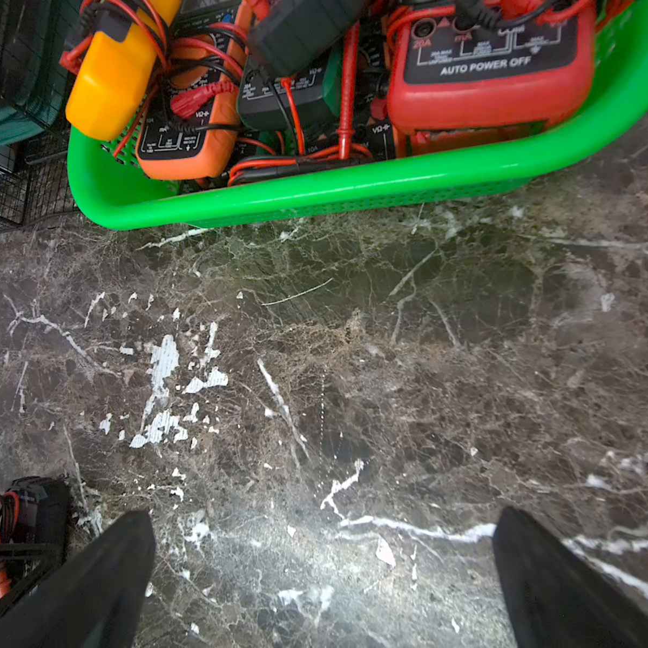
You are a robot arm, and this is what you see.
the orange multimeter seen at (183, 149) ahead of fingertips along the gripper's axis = 21.7 centimetres
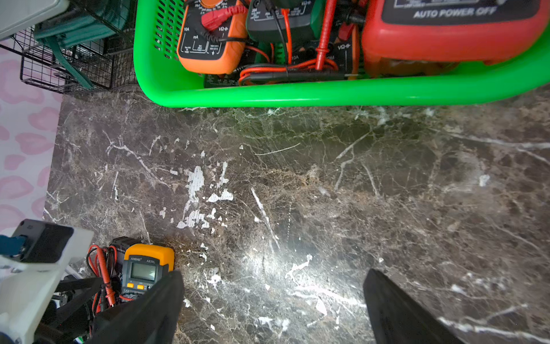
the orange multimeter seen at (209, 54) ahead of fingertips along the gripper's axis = 16.9 centimetres
